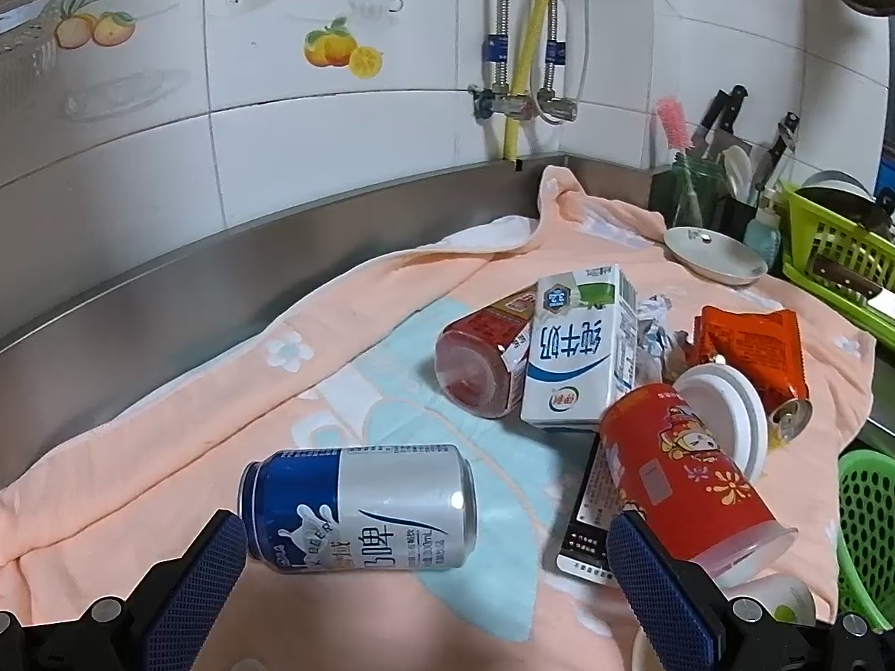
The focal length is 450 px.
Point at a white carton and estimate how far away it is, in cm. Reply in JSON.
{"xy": [582, 356], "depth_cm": 26.8}
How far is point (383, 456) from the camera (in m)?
0.211
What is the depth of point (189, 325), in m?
0.335
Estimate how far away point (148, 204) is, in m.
0.281
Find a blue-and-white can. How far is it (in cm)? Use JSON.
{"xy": [360, 507], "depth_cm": 19.4}
